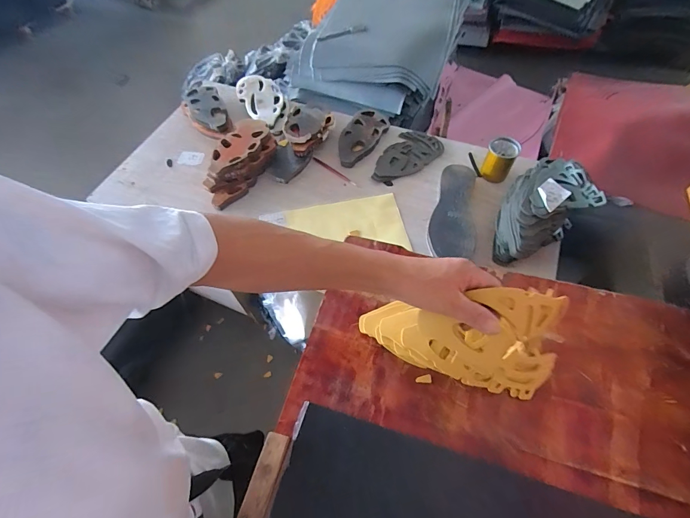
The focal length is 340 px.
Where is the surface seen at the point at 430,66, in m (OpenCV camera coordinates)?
(0.371, -0.837, 1.501)

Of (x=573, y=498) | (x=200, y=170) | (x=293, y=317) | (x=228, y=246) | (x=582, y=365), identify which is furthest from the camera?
(x=293, y=317)

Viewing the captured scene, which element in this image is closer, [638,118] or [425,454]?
[425,454]

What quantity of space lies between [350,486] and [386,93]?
148.9 cm

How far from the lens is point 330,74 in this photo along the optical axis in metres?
1.579

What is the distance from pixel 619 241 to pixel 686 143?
462 mm

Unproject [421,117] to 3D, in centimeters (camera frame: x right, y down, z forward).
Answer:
(37.8, -70.1, 170.9)

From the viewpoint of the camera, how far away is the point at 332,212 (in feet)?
2.954

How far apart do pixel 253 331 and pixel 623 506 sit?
132.8cm

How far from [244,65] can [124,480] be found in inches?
93.51

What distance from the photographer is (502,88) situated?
1.888 meters

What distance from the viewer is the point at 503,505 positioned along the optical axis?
446mm

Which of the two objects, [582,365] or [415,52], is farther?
[415,52]

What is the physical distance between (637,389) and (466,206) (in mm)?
488

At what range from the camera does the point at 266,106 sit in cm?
106.9

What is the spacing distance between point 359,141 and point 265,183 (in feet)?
0.973

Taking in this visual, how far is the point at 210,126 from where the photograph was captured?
3.415 feet

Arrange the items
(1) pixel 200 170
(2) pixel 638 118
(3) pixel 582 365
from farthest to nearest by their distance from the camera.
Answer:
(2) pixel 638 118
(1) pixel 200 170
(3) pixel 582 365

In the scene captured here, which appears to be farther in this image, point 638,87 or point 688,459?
point 638,87

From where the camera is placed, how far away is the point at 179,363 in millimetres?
1440

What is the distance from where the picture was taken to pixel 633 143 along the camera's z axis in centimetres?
138.9

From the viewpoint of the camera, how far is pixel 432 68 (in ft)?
4.925

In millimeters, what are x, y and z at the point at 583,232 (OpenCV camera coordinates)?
(948, -106, 1370)
